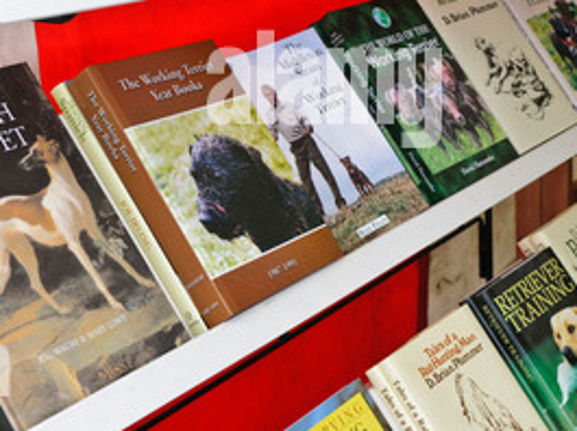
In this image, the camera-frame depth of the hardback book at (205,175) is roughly 1.31 m.
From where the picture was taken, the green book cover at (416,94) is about 1.59 m away.
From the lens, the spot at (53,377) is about 1.16 m away.
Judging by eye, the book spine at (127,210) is 1.26 m from the camera.
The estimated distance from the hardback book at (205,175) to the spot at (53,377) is 0.23 m.
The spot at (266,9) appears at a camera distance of 1.76 m.
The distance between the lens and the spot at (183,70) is 1.35 m.
